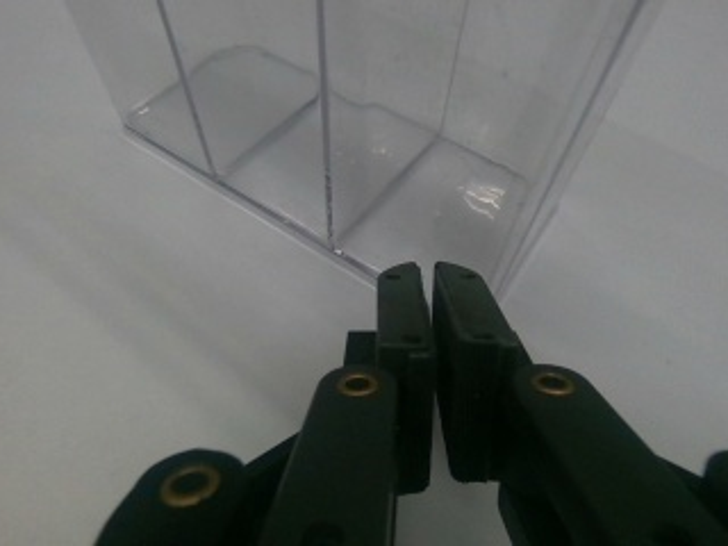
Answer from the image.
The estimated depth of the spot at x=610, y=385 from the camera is 11.4 centimetres.
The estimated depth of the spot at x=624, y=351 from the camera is 11.9 centimetres.
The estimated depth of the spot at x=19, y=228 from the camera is 13.0 centimetres.
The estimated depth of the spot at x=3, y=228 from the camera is 12.9 centimetres.
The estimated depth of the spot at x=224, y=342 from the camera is 11.5 centimetres.
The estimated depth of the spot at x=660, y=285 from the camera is 13.1 centimetres.
